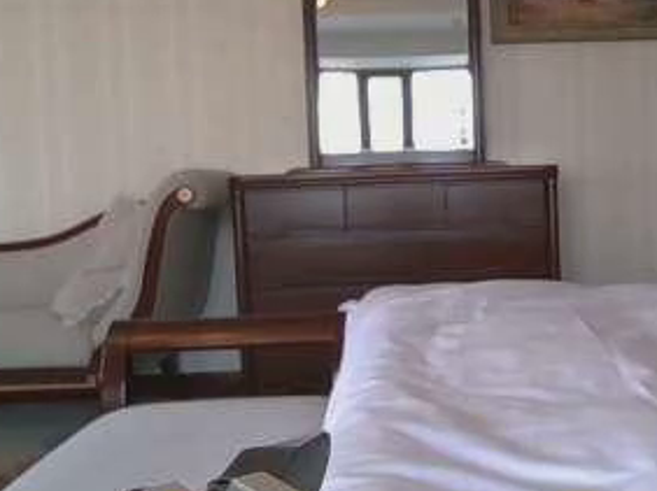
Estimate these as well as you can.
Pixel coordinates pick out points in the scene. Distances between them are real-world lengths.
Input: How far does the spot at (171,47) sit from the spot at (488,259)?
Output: That's roughly 1.551 metres.
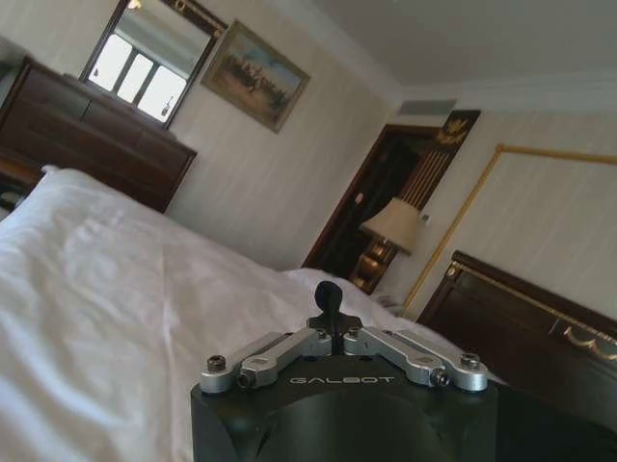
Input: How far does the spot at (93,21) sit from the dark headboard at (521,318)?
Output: That's roughly 3.458 metres.
